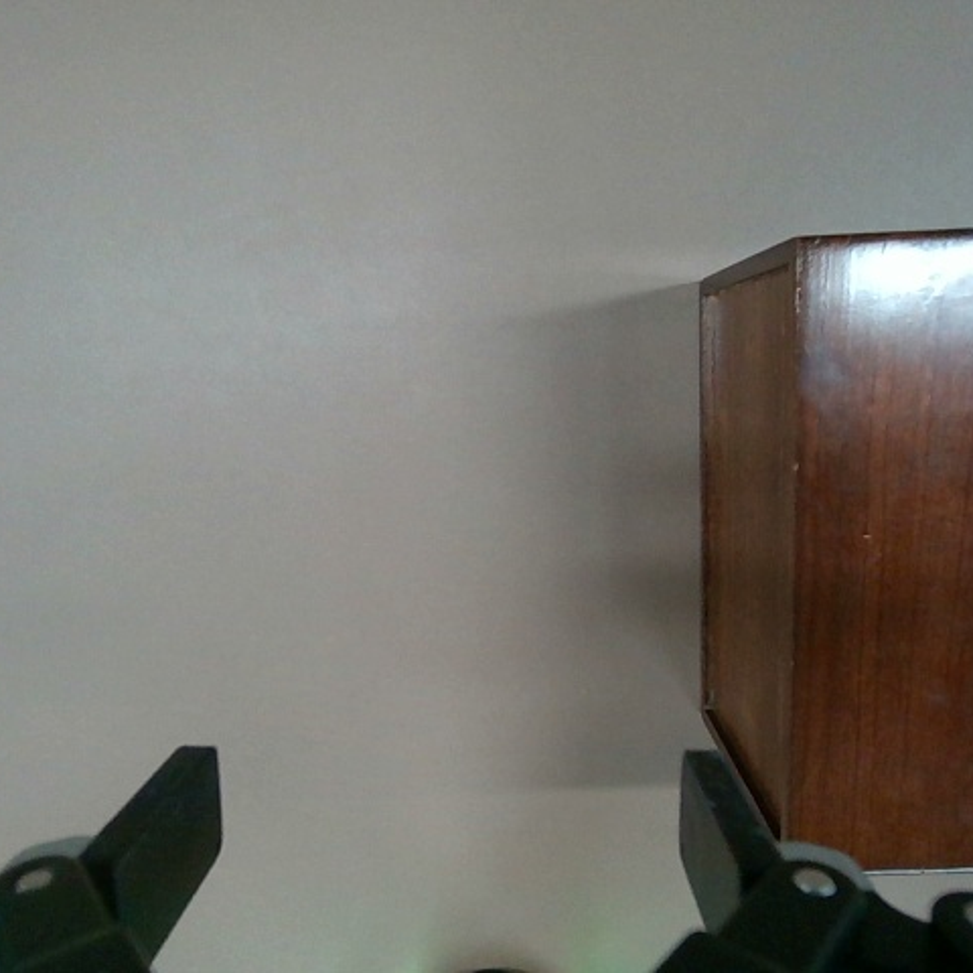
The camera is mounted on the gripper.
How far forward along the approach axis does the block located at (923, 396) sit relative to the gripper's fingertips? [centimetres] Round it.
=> 24 centimetres
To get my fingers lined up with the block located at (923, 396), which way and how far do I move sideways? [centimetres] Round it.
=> 22 centimetres right
